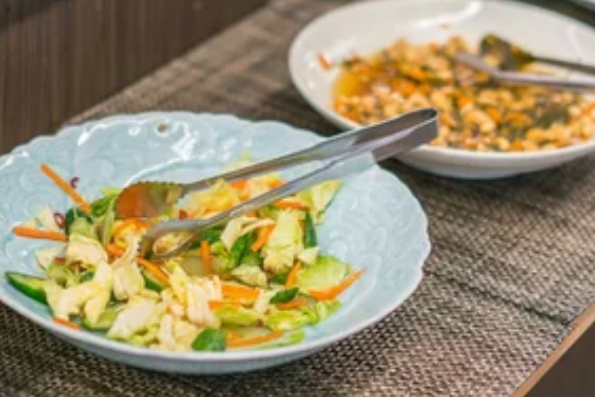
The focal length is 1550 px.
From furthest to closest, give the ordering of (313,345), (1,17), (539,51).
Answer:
(539,51) → (1,17) → (313,345)

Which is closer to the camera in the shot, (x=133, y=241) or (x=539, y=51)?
(x=133, y=241)

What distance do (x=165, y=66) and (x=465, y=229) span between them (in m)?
0.40

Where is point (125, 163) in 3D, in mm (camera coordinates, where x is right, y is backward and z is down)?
(-144, -1298, -29)

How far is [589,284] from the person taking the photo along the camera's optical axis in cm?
130

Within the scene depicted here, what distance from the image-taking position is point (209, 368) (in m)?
1.10

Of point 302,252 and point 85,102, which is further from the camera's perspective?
point 85,102

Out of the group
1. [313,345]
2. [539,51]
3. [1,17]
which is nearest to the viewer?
[313,345]

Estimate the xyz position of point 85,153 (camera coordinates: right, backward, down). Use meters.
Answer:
(-0.18, -1.29, -0.04)

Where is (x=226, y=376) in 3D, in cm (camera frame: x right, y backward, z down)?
(-5, -117, 13)

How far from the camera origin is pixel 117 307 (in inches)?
44.4

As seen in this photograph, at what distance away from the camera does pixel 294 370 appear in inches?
46.5

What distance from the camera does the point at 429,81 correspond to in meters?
1.52

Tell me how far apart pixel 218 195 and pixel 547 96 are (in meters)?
0.43

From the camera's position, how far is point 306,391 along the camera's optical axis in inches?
45.8

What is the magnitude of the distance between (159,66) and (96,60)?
0.34 ft

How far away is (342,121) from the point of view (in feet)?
4.58

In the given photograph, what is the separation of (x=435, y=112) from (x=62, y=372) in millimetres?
365

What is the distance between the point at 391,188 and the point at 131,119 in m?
0.24

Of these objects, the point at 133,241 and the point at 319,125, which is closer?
the point at 133,241

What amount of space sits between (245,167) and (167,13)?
37 cm

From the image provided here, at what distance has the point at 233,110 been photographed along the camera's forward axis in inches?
58.7

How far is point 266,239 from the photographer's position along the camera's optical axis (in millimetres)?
1199
